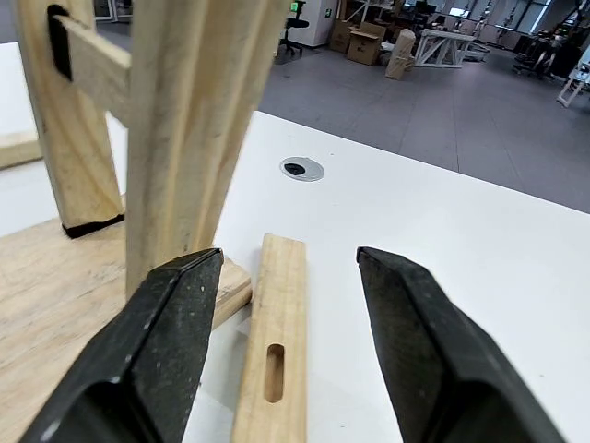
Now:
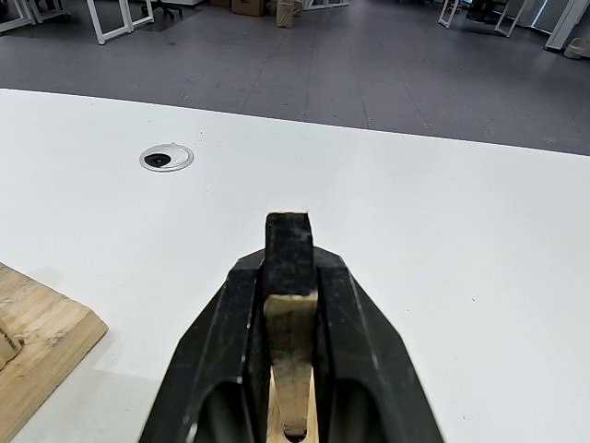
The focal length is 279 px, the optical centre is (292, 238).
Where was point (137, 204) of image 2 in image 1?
[276, 201]
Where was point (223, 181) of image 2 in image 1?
[350, 200]
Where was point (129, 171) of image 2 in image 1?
[271, 173]
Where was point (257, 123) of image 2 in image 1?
[382, 156]
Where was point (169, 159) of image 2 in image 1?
[303, 170]
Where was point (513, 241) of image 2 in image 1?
out of view
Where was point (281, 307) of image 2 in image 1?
moved
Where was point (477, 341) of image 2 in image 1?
out of view
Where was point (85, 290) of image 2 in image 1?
[232, 260]
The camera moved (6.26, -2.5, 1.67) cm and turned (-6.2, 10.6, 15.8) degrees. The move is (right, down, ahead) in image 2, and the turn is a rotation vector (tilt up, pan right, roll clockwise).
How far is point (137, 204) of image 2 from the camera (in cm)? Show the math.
In image 1: (276, 201)
Lens distortion: small
With the camera's turn undone = (276, 201) rotated by (6.2, -10.6, -15.8) degrees = (208, 182)
Disparity in x = 208 - 137 = 71 px
Pixels from centre = 208 - 292 = -84 px
Depth = (focal length * move right - pixels from centre * move ahead) / disparity = (279 * 6.26 - (-84) * 1.67) / 71 = (1746.54 - (-140.28)) / 71 = 1886.82 / 71 = 26.6 cm
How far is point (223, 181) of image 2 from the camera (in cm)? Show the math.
In image 1: (350, 200)
Lens distortion: small
With the camera's turn undone = (350, 200) rotated by (6.2, -10.6, -15.8) degrees = (282, 162)
Disparity in x = 282 - 223 = 59 px
Pixels from centre = 282 - 292 = -10 px
Depth = (focal length * move right - pixels from centre * move ahead) / disparity = (279 * 6.26 - (-10) * 1.67) / 59 = (1746.54 - (-16.7)) / 59 = 1763.24 / 59 = 29.9 cm
